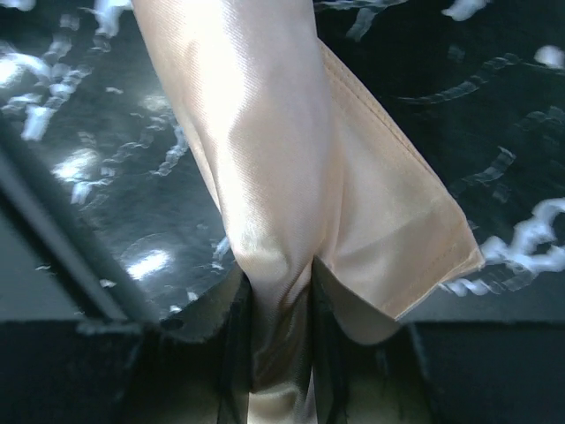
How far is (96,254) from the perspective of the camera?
176 mm

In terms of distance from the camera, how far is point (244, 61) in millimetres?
99

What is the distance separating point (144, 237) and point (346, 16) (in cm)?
12.8

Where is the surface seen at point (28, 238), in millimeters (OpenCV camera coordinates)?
(-135, 12, 179)

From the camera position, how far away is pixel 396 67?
0.121m

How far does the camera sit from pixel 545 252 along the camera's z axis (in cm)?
13.4

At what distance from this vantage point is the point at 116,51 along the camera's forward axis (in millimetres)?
137

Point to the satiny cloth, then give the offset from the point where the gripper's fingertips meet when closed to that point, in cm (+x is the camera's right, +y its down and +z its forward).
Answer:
(266,159), offset (-0.4, -3.6, -4.9)

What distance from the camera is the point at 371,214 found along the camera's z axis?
0.436 ft

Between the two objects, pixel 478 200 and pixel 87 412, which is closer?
pixel 87 412

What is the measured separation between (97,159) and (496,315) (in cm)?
18.9

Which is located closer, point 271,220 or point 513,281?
point 271,220

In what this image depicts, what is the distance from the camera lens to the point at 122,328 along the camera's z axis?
0.035 meters

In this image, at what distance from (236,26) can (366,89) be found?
52 millimetres

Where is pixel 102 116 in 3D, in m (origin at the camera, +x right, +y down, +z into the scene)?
(-0.079, -0.043, 0.148)

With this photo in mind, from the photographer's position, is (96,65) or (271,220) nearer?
(271,220)

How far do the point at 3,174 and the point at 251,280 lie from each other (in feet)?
0.479

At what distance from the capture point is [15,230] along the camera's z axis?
17.8 centimetres
